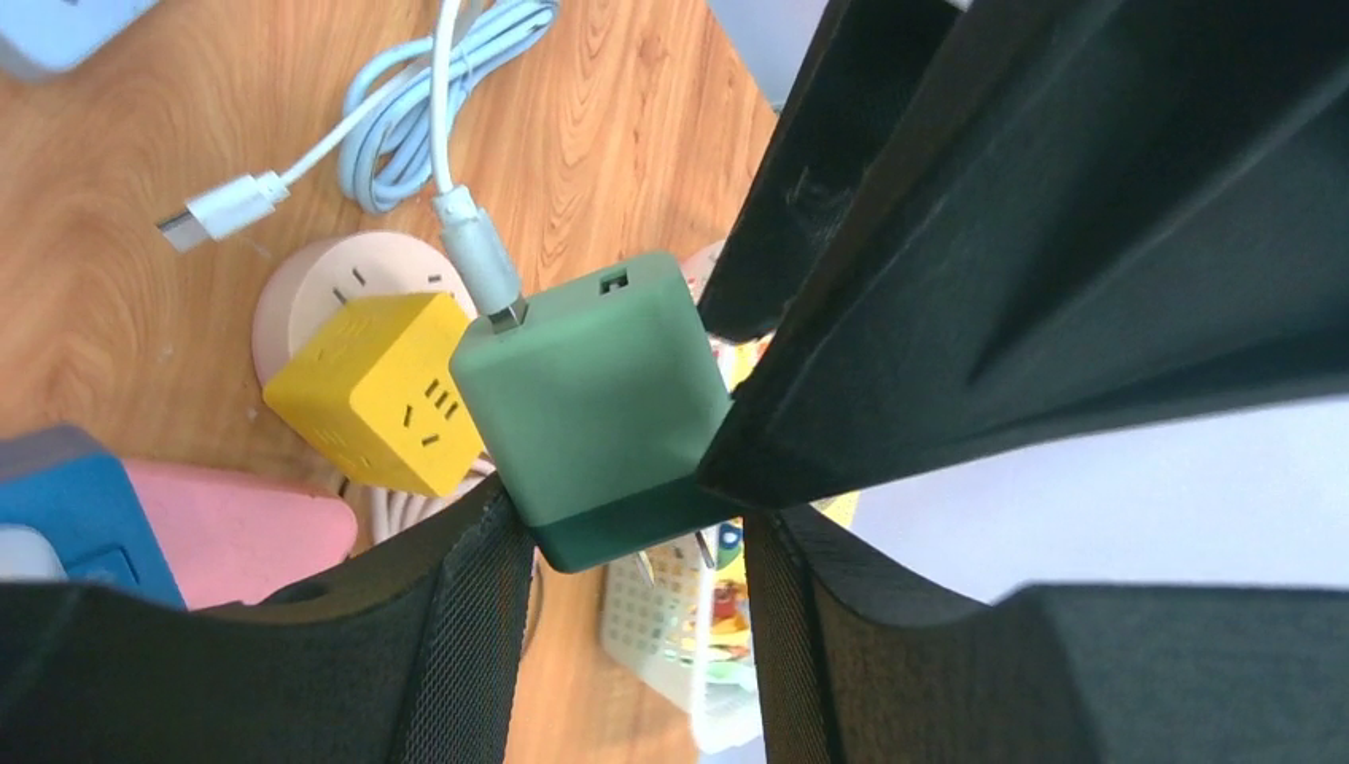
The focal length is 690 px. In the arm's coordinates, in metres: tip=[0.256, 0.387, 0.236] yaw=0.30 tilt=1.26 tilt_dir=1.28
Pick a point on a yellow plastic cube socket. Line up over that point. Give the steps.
Yellow plastic cube socket: pixel (363, 393)
Where the gripper would land: (163, 441)
Gap right in the picture ≈ 0.022 m
Gap up in the picture ≈ 0.017 m
Picture right, in the arm's axes = (cos(yaw), sin(yaw)) = (cos(0.30), sin(0.30)) = (0.955, 0.296)
Picture up, in the arm's axes = (-sin(yaw), cos(yaw)) = (-0.296, 0.955)
Move = gap right × picture right + gap up × picture up = 0.022 × (0.955, 0.296) + 0.017 × (-0.296, 0.955) = (0.016, 0.023) m
Target = tip + move = (0.256, 0.387) + (0.016, 0.023) = (0.272, 0.410) m
Distance to move = √(0.016² + 0.023²) = 0.028 m
Lined up before moving (within 0.02 m)? 0.028 ≥ 0.02, so no
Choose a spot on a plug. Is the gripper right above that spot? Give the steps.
Plug: pixel (592, 390)
Where the gripper would land: (163, 441)
Gap right in the picture ≈ -0.039 m (measured parallel to the ground, though from here the point appears right of the landing spot)
Gap up in the picture ≈ 0.015 m
Picture right, in the arm's axes = (cos(yaw), sin(yaw)) = (cos(0.30), sin(0.30)) = (0.955, 0.296)
Picture up, in the arm's axes = (-sin(yaw), cos(yaw)) = (-0.296, 0.955)
Move = gap right × picture right + gap up × picture up = -0.039 × (0.955, 0.296) + 0.015 × (-0.296, 0.955) = (-0.042, 0.003) m
Target = tip + move = (0.256, 0.387) + (-0.042, 0.003) = (0.214, 0.390) m
Distance to move = √((-0.042)² + 0.003²) = 0.042 m
Lined up (within 0.02 m)? 0.042 ≥ 0.02, so no
